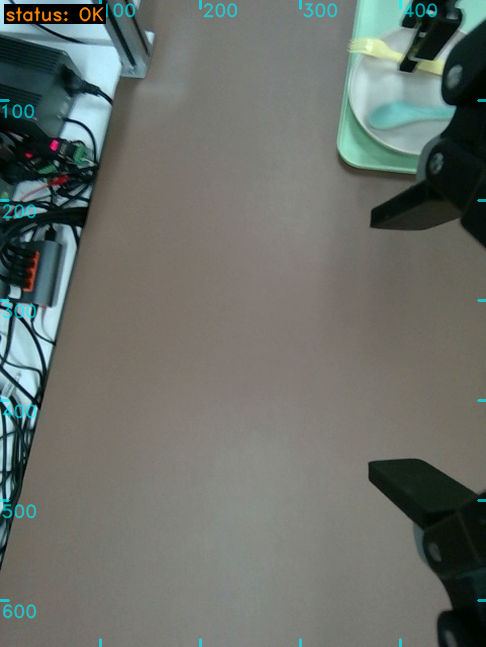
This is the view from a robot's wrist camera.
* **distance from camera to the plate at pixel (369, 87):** 54.3cm.
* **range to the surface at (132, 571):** 48.5cm.
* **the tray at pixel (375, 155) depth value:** 53.3cm.
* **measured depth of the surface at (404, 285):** 51.0cm.
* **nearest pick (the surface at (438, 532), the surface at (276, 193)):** The surface at (438, 532).
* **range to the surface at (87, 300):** 54.7cm.
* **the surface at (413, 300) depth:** 50.6cm.
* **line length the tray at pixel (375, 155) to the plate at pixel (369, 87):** 10.0cm.
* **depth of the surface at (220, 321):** 52.5cm.
